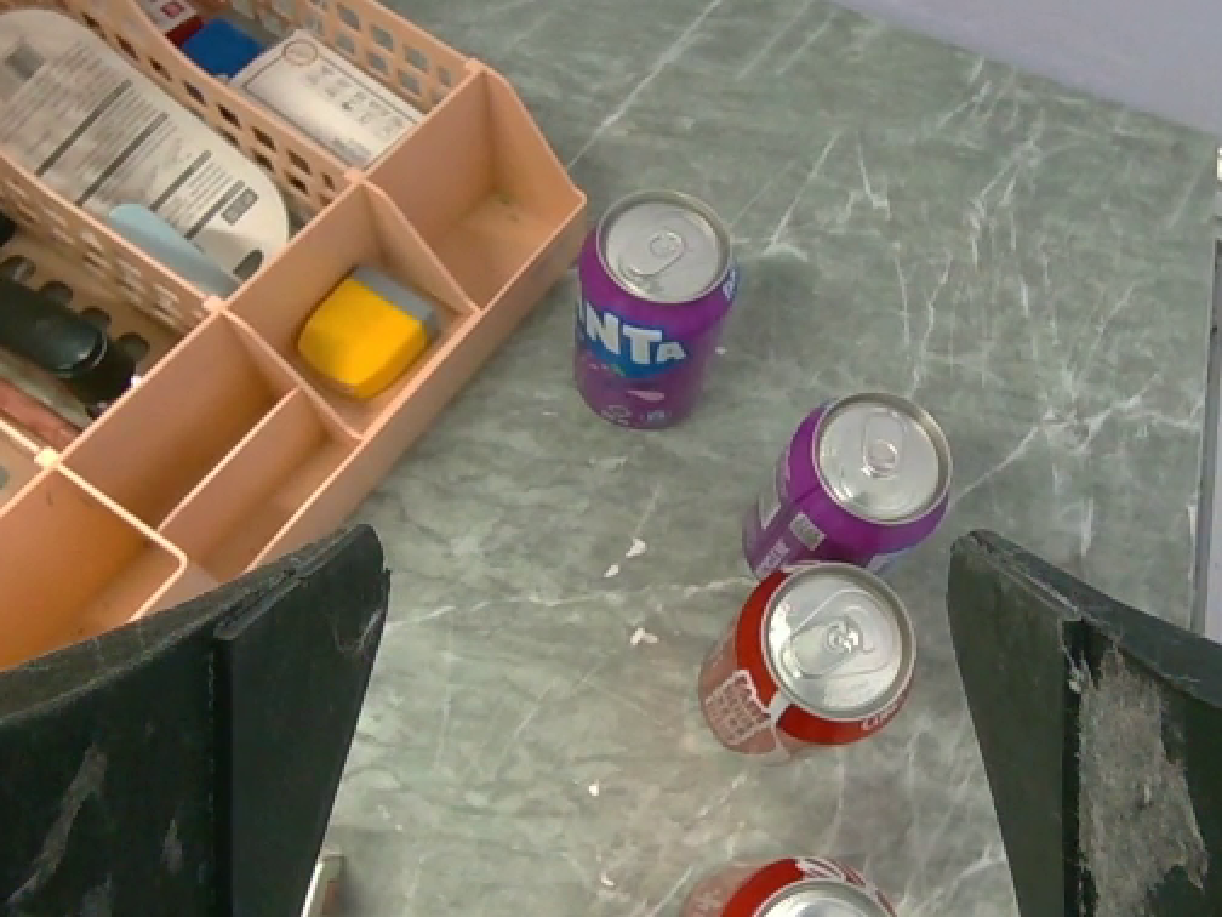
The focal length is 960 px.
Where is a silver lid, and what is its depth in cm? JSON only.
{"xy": [665, 248], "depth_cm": 37.9}
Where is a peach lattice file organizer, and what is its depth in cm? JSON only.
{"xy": [229, 459], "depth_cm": 37.1}
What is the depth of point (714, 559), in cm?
44.9
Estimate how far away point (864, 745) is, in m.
0.424
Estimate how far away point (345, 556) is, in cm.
12.9
